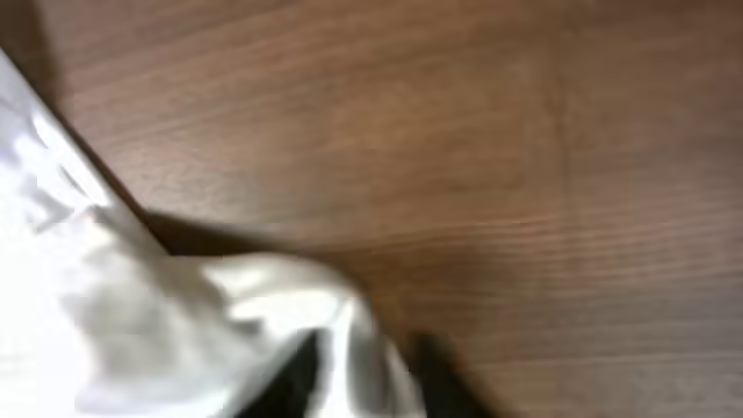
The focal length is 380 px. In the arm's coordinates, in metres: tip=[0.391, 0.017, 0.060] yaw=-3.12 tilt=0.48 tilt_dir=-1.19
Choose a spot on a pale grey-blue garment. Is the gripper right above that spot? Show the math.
Pale grey-blue garment: pixel (148, 334)
Going straight down, the gripper lands at: (398, 291)
Gap right in the picture ≈ -0.128 m
Gap up in the picture ≈ -0.028 m
Picture right, in the arm's axes = (cos(yaw), sin(yaw)) = (cos(-3.12), sin(-3.12)) = (-1.000, -0.022)
Picture up, in the arm's axes = (-sin(yaw), cos(yaw)) = (0.022, -1.000)
Move = gap right * picture right + gap up * picture up = -0.128 * (-1.000, -0.022) + (-0.028) * (0.022, -1.000) = (0.127, 0.031) m
New position = tip + move = (0.391, 0.017) + (0.127, 0.031) = (0.518, 0.048) m
Distance to move = sqrt(0.127^2 + 0.031^2) = 0.131 m
Lined up (within 0.02 m)? 0.131 >= 0.02, so no
